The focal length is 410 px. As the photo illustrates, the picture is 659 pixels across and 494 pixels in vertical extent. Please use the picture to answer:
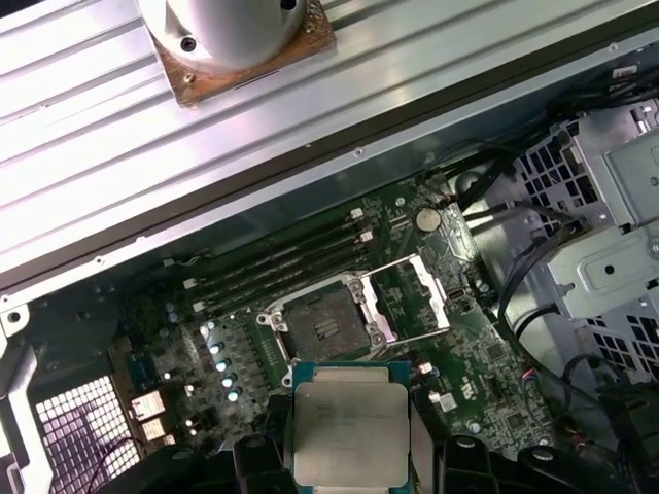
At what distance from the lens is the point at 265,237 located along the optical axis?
34.7 centimetres

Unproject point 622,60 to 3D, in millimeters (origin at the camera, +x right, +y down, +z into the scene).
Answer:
(161, -104, 221)

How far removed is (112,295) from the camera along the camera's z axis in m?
0.298

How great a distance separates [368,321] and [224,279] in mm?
124

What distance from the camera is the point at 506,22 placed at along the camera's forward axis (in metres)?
0.376

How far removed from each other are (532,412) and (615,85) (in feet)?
0.823

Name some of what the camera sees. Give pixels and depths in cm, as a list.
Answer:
- cpu (350, 433): 15.0 cm

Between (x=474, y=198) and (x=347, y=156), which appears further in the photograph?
(x=474, y=198)

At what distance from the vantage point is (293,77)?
1.247ft

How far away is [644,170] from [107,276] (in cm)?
35.7

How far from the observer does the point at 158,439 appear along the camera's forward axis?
1.028ft

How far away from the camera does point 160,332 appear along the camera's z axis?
0.342m

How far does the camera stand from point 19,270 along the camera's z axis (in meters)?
0.197

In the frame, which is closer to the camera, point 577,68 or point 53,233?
point 577,68

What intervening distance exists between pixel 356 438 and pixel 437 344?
20.6cm

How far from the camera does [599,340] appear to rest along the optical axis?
338mm

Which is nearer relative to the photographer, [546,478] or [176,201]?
[546,478]

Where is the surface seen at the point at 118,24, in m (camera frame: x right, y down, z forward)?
(-0.201, -0.219, 0.389)
